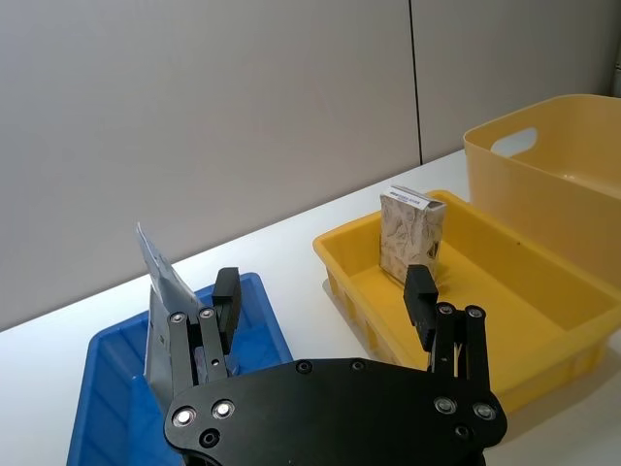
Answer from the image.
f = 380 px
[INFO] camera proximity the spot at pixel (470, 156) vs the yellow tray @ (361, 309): The yellow tray @ (361, 309)
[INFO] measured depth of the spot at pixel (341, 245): 447 mm
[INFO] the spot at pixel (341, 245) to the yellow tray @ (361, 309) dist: 120 mm
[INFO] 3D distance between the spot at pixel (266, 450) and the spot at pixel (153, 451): 292 mm
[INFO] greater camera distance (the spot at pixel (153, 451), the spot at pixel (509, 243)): The spot at pixel (509, 243)
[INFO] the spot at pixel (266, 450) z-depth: 102 mm
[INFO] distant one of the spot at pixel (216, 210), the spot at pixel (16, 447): The spot at pixel (216, 210)
